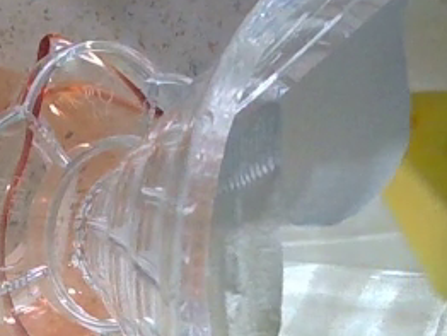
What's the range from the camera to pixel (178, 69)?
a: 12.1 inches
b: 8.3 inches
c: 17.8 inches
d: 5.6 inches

a

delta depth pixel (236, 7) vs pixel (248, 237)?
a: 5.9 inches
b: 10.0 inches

b

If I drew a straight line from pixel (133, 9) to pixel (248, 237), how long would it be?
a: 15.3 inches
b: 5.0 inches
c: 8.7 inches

c

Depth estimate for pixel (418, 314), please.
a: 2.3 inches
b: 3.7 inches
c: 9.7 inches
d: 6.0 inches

d

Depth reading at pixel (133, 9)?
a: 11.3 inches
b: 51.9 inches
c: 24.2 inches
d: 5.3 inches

a

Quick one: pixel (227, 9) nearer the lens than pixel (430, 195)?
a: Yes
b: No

b

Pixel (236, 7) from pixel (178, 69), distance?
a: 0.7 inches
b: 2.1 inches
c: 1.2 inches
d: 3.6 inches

b

